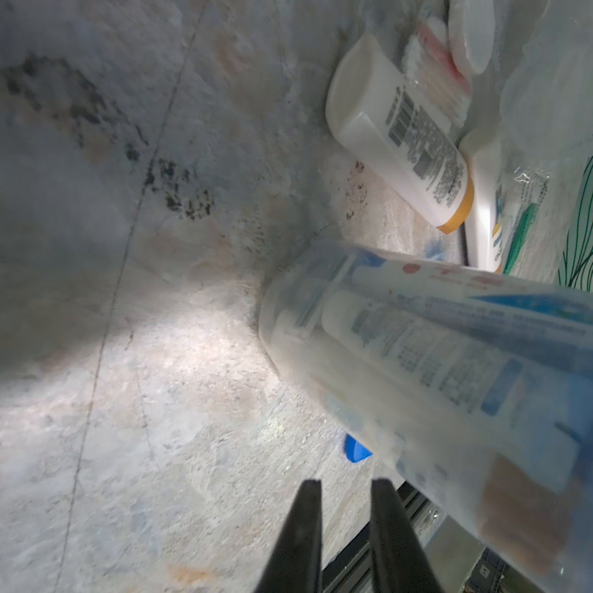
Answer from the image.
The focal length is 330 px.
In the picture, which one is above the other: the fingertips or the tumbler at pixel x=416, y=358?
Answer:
The tumbler at pixel x=416, y=358.
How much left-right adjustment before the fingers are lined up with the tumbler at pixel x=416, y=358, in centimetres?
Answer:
Right 2.0 cm.
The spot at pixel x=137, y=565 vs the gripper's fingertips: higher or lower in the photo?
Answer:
Lower.
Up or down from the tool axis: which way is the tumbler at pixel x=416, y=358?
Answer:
Up.
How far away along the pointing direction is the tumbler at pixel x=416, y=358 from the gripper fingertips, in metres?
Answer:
0.013 m.
